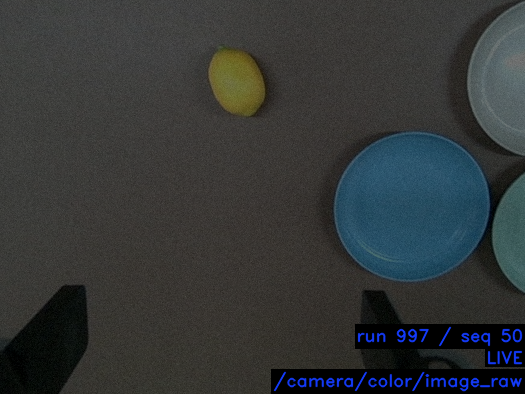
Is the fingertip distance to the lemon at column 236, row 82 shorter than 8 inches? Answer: no
